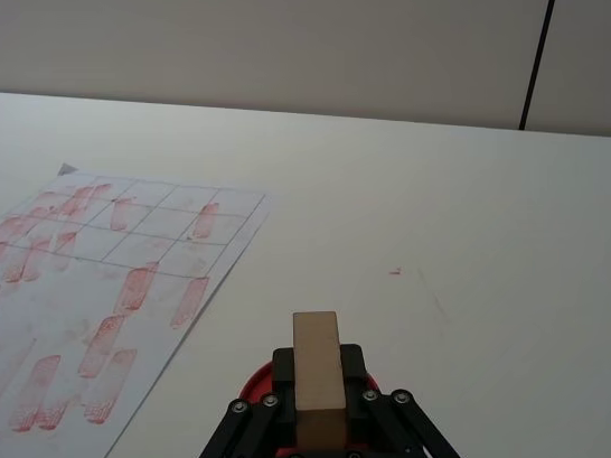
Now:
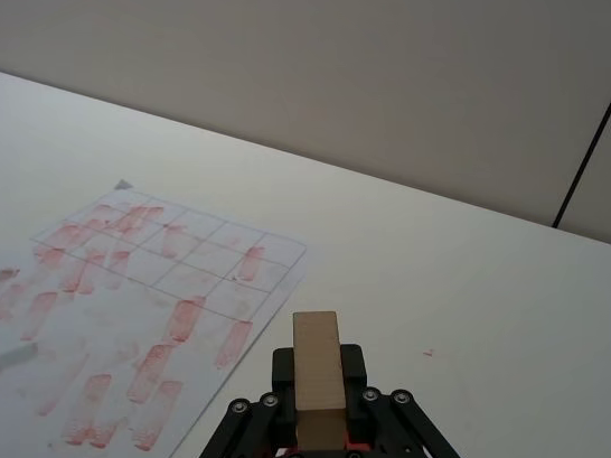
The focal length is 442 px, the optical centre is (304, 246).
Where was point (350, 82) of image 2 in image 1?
[285, 16]
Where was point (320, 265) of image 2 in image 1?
[279, 210]
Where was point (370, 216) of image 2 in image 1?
[330, 154]
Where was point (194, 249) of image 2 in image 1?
[144, 217]
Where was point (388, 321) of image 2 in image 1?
[356, 252]
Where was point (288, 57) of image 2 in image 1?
[216, 4]
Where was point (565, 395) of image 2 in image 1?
[554, 291]
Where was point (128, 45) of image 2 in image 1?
[53, 28]
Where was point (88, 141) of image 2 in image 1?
[30, 135]
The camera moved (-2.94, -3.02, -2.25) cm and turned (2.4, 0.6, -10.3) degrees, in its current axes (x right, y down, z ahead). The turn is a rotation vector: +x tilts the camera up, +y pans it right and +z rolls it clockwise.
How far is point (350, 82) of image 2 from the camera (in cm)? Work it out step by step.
In image 1: (285, 16)
Lens distortion: small
With the camera's turn undone = (285, 16) rotated by (-2.4, -0.6, 10.3) degrees = (320, 39)
Parallax in y = 39 - 82 = -43 px
Pixels from centre = 39 - 246 = -207 px
Depth = (focal length * move down - pixels from centre * move ahead) / parallax = (442 * (-3.02) - (-207) * (-2.25)) / (-43) = (-1334.84 - 465.75) / (-43) = -1800.59 / (-43) = 41.9 cm
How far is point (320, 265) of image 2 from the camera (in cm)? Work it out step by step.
In image 1: (279, 210)
Lens distortion: small
With the camera's turn undone = (279, 210) rotated by (-2.4, -0.6, 10.3) degrees = (280, 224)
Parallax in y = 224 - 265 = -41 px
Pixels from centre = 224 - 246 = -22 px
Depth = (focal length * move down - pixels from centre * move ahead) / parallax = (442 * (-3.02) - (-22) * (-2.25)) / (-41) = (-1334.84 - 49.5) / (-41) = -1384.34 / (-41) = 33.8 cm
